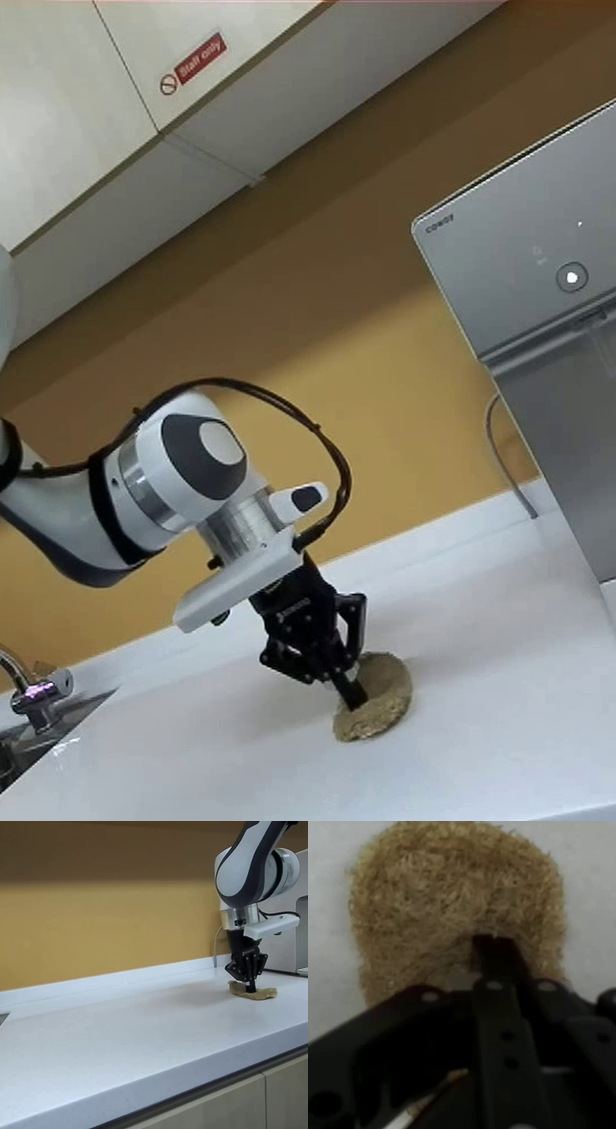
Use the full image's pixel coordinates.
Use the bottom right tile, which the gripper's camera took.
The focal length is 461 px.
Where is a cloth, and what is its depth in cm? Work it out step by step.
Position in the image: (436, 895)
Edge pixels: (350, 913), (563, 886)
Span in pixels = sqrt((563 - 350)^2 + (913 - 886)^2) = 215 px
Real span: about 7.9 cm
Depth = focal length * real span / span in pixels = 461 * 7.9 / 215 = 16.9 cm
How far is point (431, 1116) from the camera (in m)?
0.084
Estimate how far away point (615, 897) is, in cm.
16.7
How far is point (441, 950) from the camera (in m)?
0.173
